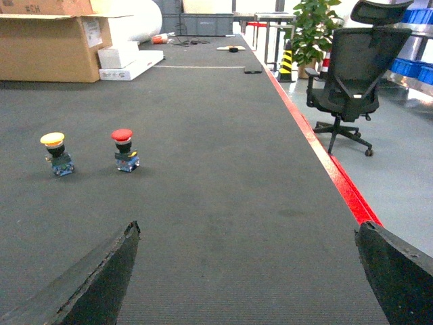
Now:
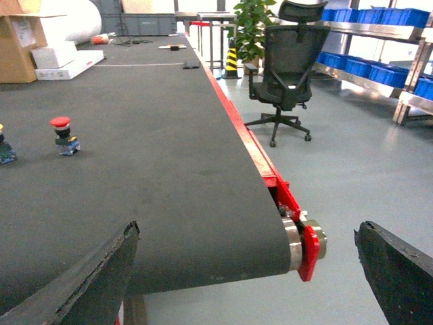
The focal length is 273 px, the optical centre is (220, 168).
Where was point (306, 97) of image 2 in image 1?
[372, 108]
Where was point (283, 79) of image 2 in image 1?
[348, 87]
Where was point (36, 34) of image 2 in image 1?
[103, 34]
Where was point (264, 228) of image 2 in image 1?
[377, 313]
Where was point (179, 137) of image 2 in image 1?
[248, 159]
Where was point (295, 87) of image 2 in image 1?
[361, 96]
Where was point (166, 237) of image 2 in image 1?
[245, 310]
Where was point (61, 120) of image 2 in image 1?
[123, 133]
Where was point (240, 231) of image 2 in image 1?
[344, 315]
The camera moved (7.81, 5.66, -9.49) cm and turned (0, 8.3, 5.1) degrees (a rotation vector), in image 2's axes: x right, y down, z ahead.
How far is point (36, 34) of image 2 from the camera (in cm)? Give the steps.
In image 1: (103, 34)
Lens distortion: small
Without the rotation = (103, 34) rotated by (0, -8.3, -5.1) degrees = (40, 37)
Parallax in x = 40 − 36 = 4 px, too small to triangulate
Depth ≈ 119.9 cm
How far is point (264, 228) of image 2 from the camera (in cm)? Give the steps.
In image 1: (377, 313)
Lens distortion: small
Without the rotation = (377, 313) rotated by (0, -8.3, -5.1) degrees = (339, 291)
Parallax in x = 339 − 264 = 75 px
Pixels from centre = 339 − 220 = 119 px
Depth = (focal length × move right − pixels from centre × move ahead) / parallax = (273 × 7.81 − 119 × (-9.49)) / 75 = (2132.13 − (-1129.31)) / 75 = 3261.44 / 75 = 43.5 cm
